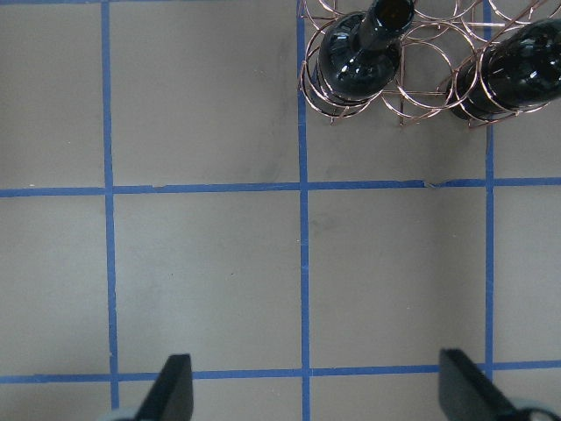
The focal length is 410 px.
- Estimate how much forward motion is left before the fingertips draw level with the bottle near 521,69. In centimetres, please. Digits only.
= 21.0
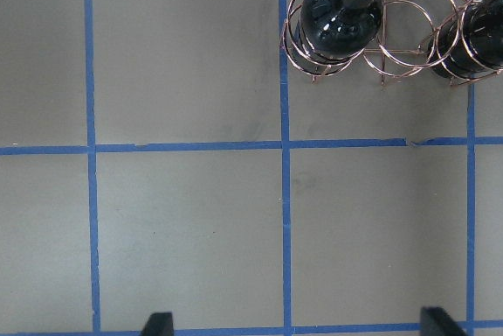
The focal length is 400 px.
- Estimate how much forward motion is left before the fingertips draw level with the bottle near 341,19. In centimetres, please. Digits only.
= 18.3
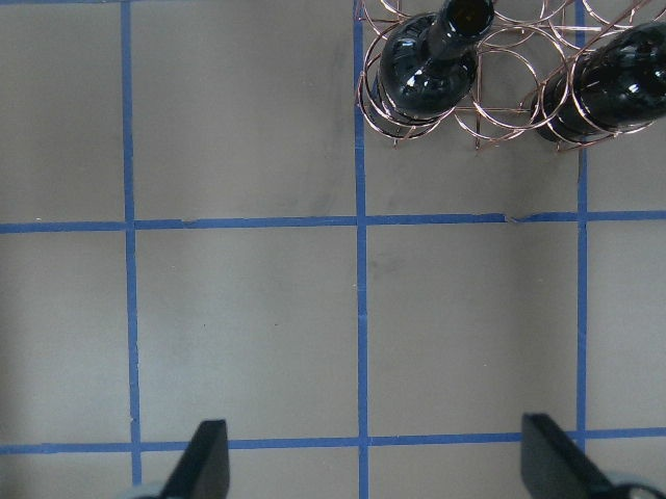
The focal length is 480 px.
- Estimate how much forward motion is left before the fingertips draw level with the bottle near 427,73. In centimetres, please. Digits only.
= 18.2
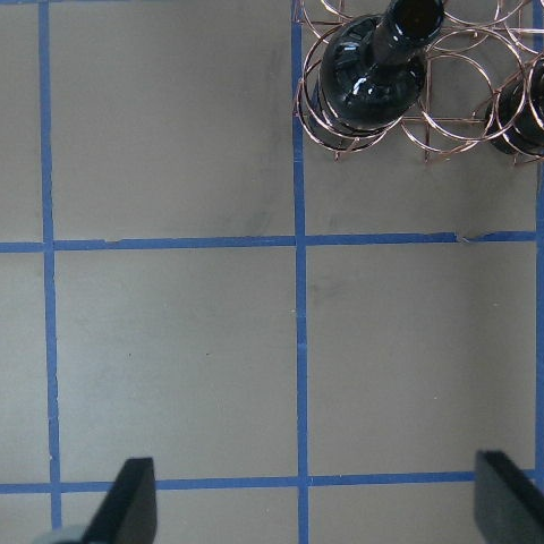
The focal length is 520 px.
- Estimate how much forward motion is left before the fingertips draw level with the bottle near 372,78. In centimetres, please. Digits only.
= 18.2
